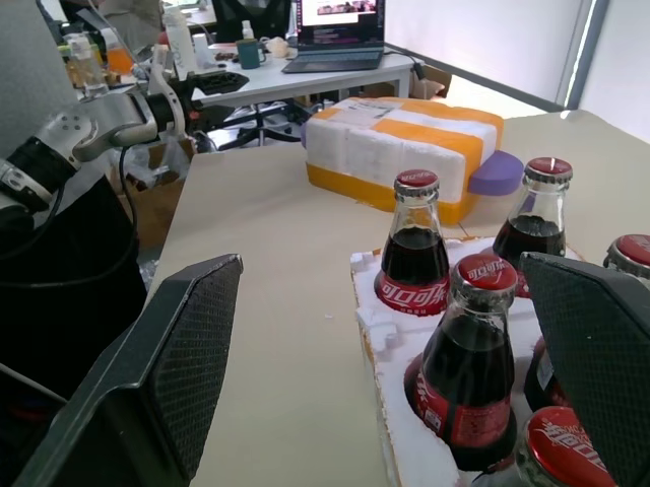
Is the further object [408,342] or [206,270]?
[408,342]

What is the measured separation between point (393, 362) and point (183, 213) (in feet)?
1.494

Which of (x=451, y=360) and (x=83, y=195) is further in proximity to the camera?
(x=83, y=195)

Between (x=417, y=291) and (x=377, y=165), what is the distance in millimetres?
280

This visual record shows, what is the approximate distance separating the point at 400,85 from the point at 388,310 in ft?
4.438

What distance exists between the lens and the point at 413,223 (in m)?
0.263

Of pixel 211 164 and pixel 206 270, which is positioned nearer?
pixel 206 270

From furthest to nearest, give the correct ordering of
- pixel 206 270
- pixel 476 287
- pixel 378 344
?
1. pixel 378 344
2. pixel 476 287
3. pixel 206 270

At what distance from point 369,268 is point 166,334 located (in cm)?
27.1

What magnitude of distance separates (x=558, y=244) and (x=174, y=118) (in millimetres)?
430

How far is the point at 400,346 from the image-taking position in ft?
0.844

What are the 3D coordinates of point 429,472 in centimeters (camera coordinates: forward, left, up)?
(19.1, -5.3, -11.1)

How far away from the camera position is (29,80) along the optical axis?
468 mm

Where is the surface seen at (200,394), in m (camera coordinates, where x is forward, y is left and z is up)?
(0.072, 0.022, -0.028)

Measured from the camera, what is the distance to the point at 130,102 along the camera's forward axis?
46.1cm

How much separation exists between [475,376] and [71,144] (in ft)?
1.484

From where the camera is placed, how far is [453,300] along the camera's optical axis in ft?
0.623

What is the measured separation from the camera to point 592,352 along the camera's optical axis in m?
0.075

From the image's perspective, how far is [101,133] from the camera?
44.1 centimetres

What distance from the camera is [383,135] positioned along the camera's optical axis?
51.8cm

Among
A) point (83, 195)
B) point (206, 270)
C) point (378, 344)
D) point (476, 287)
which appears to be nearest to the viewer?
point (206, 270)

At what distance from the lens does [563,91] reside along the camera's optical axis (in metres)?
1.130

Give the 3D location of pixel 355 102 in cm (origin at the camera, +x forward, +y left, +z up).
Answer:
(63.5, -5.7, 22.2)
